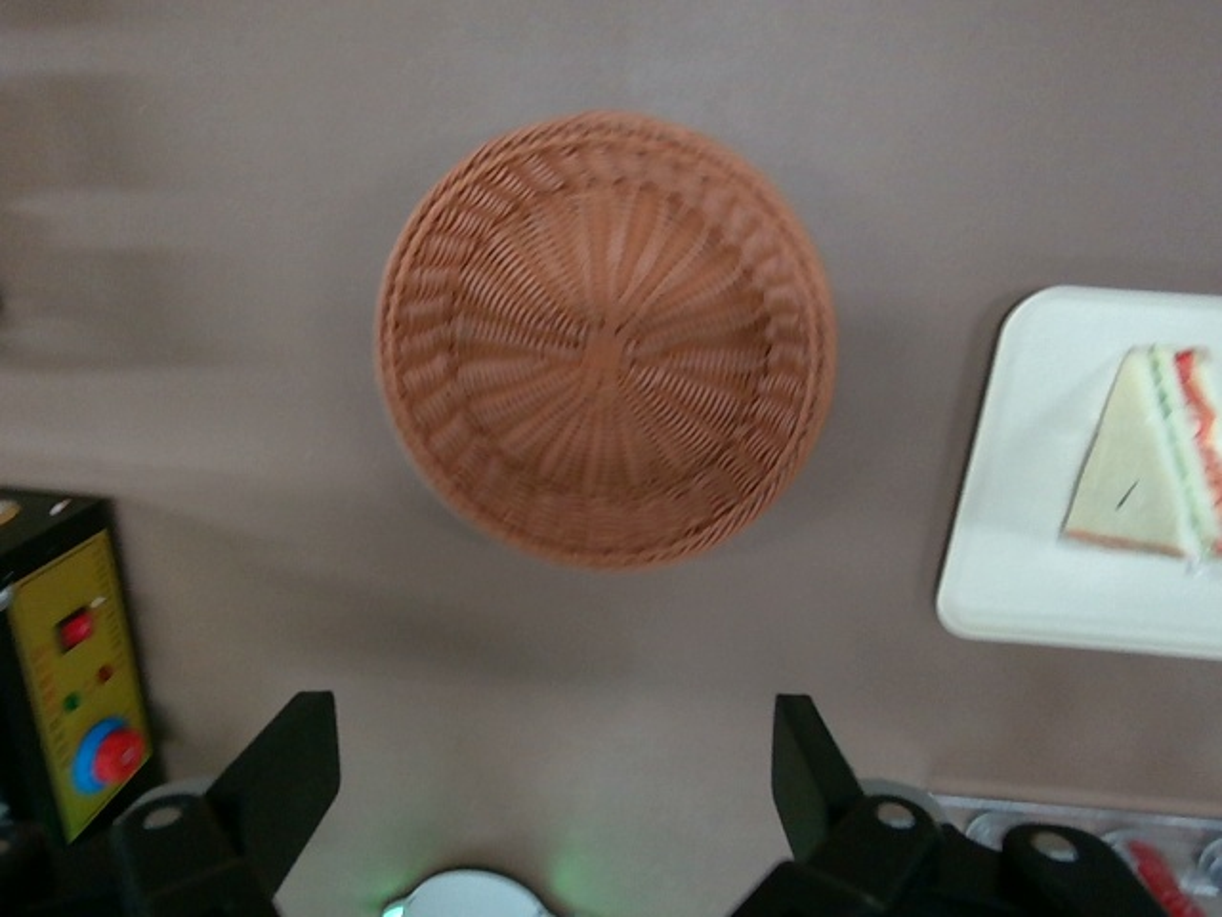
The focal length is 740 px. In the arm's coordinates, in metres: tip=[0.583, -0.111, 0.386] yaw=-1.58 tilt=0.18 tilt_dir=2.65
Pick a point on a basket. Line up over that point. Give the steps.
Basket: pixel (608, 323)
Where the gripper would land: (640, 372)
Error right in the picture ≈ -0.022 m
Error up in the picture ≈ 0.034 m
Picture right, in the arm's axes = (cos(yaw), sin(yaw)) = (cos(-1.58), sin(-1.58)) = (-0.009, -1.000)
Picture up, in the arm's axes = (-sin(yaw), cos(yaw)) = (1.000, -0.009)
Move = error right × picture right + error up × picture up = -0.022 × (-0.009, -1.000) + 0.034 × (1.000, -0.009) = (0.034, 0.022) m
Target = tip + move = (0.583, -0.111) + (0.034, 0.022) = (0.617, -0.089) m
Distance to move = √(0.034² + 0.022²) = 0.040 m
Already lined up (within 0.02 m)? 0.040 ≥ 0.02, so no
